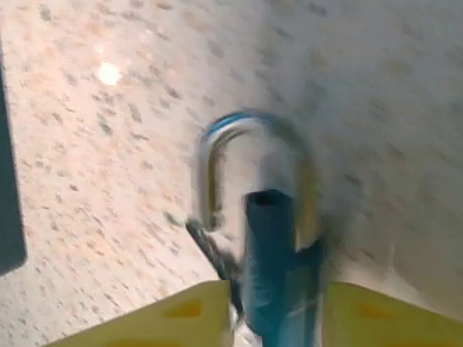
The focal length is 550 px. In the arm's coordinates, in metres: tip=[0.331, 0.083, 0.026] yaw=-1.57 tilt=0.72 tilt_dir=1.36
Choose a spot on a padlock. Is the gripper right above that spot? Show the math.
Padlock: at (279, 272)
Spot straight below the gripper: (303, 290)
Gap right in the image ≈ -0.005 m
Gap up in the image ≈ 0.002 m
Image right, in the arm's axes = (cos(yaw), sin(yaw)) = (cos(-1.57), sin(-1.57)) = (0.001, -1.000)
Image up, in the arm's axes = (-sin(yaw), cos(yaw)) = (1.000, 0.001)
Move = gap right · image right + gap up · image up = -0.005 · (0.001, -1.000) + 0.002 · (1.000, 0.001) = (0.002, 0.005) m
Target = tip + move = (0.331, 0.083) + (0.002, 0.005) = (0.333, 0.088) m
Distance to move = √(0.002² + 0.005²) = 0.005 m
Lined up (within 0.02 m)? 0.005 < 0.02, so yes
